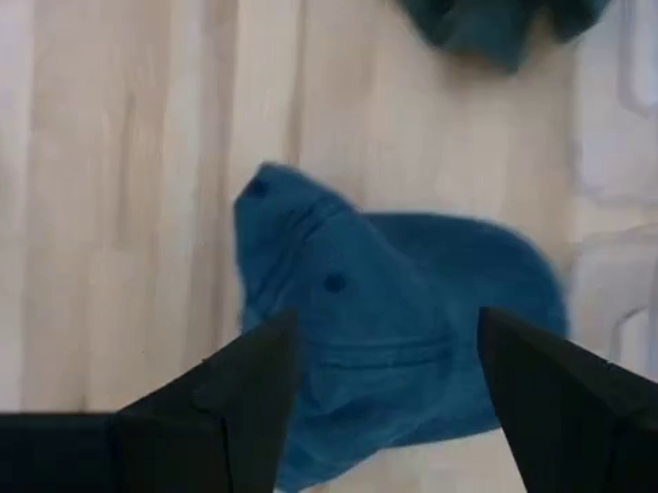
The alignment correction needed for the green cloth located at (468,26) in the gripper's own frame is 6 centimeters to the right and 9 centimeters up.
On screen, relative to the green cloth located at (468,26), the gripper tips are lower.
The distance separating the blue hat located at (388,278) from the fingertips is 12 centimeters.
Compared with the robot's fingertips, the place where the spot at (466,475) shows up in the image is lower.
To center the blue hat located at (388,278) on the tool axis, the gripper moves 1 centimeter to the right and 4 centimeters down.
